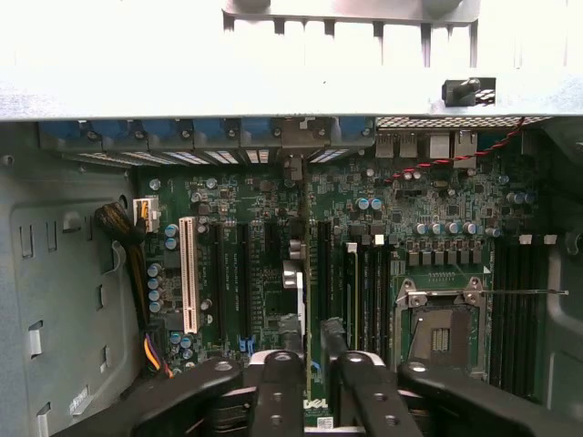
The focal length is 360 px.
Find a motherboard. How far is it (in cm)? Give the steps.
Pixel: (261, 249)
Edges: (150, 306), (494, 271)
Size in pixels = √((494 - 150)² + (306 - 271)²) = 346 px
Physical size ≈ 27.4 cm
Depth = focal length · physical size / size in pixels = 360 · 27.4 / 346 = 28.5 cm
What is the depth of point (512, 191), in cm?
28.6
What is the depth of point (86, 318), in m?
0.20
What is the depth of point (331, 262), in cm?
28.0
